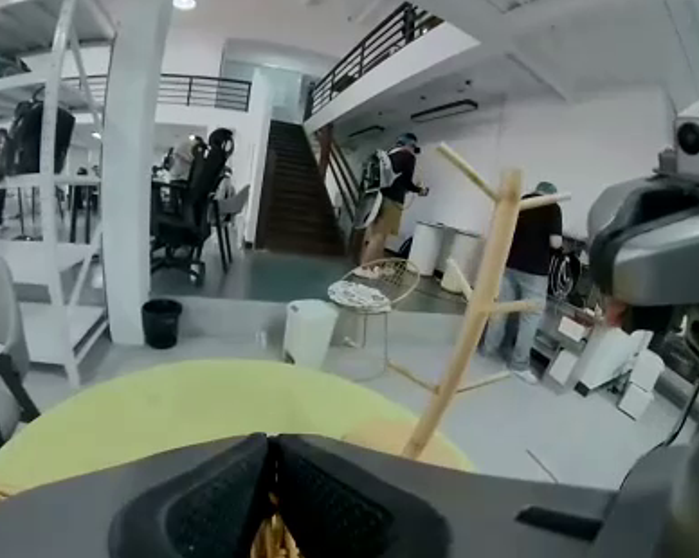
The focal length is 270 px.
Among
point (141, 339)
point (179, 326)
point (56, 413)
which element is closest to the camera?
point (56, 413)

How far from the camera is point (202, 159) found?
5.279 ft

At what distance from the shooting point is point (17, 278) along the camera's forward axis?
1.943 ft

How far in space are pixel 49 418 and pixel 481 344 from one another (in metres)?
2.917

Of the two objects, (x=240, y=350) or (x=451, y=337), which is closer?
(x=240, y=350)

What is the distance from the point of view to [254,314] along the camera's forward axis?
5.722 ft

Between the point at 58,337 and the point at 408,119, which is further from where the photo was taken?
the point at 408,119

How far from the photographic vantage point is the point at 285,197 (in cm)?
430.1

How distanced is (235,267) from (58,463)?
7.682 ft

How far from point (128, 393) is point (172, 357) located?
134.5 cm

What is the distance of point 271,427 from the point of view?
1.048 feet

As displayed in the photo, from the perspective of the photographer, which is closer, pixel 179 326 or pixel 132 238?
pixel 132 238

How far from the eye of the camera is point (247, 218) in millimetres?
3248

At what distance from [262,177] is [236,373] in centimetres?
321.0

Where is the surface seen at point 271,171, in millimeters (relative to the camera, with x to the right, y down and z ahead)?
(-940, -1389, 3269)

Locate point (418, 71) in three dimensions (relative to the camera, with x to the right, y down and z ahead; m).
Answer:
(0.875, -2.263, 2.721)

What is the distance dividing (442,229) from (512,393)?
2251 millimetres

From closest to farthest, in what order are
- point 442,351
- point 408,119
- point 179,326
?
point 179,326 → point 442,351 → point 408,119

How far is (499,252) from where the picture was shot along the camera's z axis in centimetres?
23.9

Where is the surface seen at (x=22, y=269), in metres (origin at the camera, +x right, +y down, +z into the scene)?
(-1.393, -0.082, 0.645)

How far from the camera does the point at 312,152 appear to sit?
5.749 metres

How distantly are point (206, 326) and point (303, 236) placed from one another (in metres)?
2.438

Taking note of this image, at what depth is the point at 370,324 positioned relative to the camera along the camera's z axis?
7.171ft
